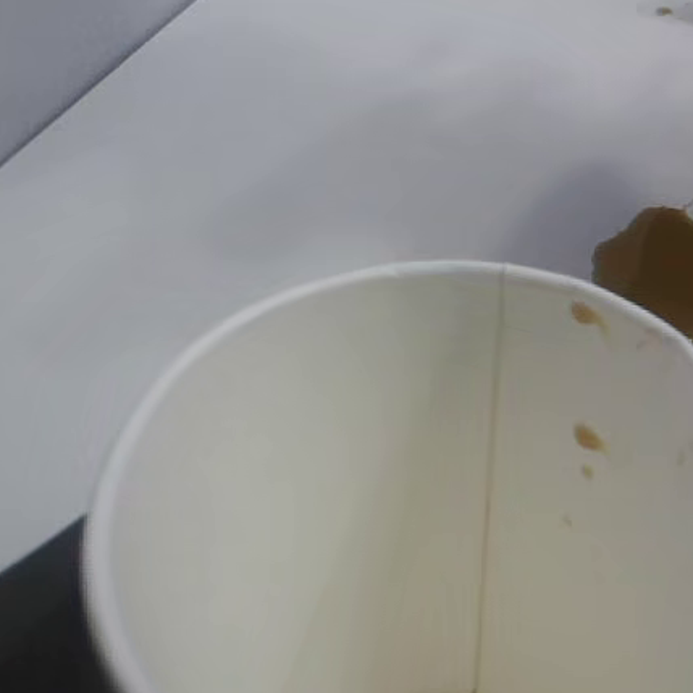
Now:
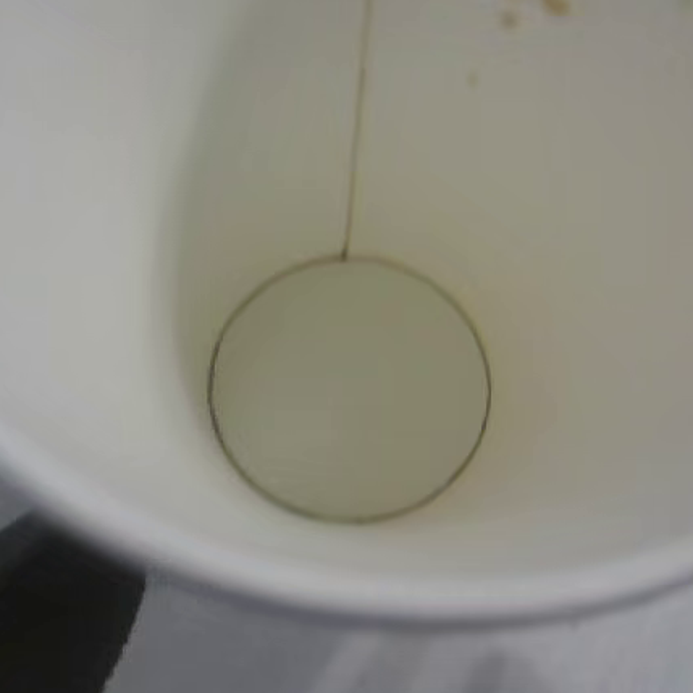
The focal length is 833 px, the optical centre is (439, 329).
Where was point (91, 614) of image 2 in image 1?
on the gripper
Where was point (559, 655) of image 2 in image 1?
out of view
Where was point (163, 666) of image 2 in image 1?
out of view
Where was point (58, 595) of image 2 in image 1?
on the gripper
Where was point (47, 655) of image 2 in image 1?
on the gripper
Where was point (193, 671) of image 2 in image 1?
out of view
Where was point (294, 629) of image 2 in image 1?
out of view
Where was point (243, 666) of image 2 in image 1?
out of view
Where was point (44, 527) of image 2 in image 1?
on the gripper
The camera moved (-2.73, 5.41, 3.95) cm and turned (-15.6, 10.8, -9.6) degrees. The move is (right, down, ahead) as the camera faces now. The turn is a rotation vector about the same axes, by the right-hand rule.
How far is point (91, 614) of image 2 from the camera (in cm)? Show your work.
In image 1: it moves with the camera, so can't triangulate
Estimated depth: about 10.6 cm
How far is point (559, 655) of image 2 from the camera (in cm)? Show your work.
In image 1: out of view, so can't triangulate
Estimated depth: about 18.7 cm
